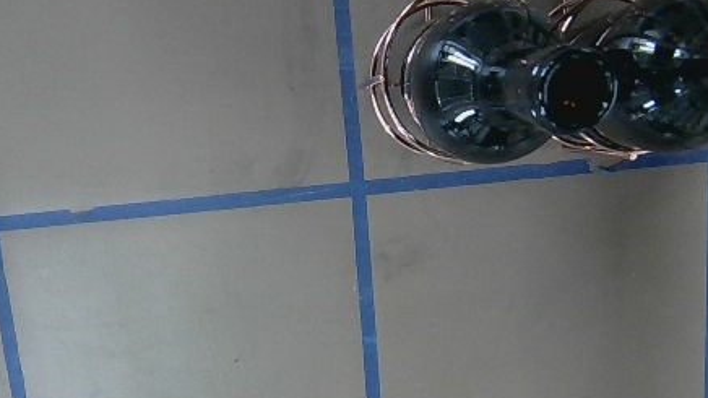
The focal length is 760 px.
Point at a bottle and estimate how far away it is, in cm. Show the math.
Location: (492, 85)
Edges: (473, 4), (537, 148)
Size in the image = sqrt((537 - 473)^2 + (148 - 4)^2) = 158 px
Real size ≈ 6.8 cm
Distance from the camera = focal length * real size / size in the image = 760 * 6.8 / 158 = 32.7 cm
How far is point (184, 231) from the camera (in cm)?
50.0
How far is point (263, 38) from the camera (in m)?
0.476
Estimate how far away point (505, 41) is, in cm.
31.6
